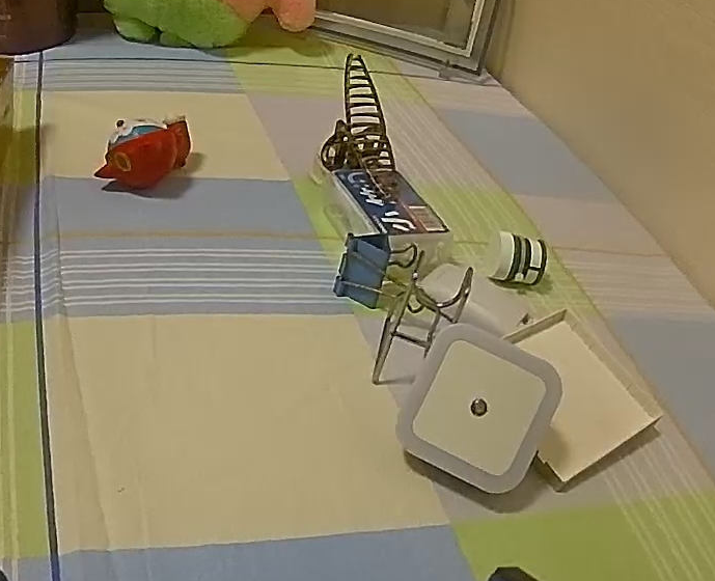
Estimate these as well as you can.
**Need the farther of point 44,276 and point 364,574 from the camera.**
Point 44,276

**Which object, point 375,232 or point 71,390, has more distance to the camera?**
Point 375,232

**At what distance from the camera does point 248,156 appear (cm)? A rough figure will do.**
Roughly 56 centimetres

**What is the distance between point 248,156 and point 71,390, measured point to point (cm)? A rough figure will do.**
Roughly 26 centimetres

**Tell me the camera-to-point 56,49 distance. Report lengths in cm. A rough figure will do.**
Roughly 66 centimetres

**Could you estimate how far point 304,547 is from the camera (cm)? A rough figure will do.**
Roughly 31 centimetres

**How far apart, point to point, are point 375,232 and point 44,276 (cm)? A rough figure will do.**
Roughly 19 centimetres

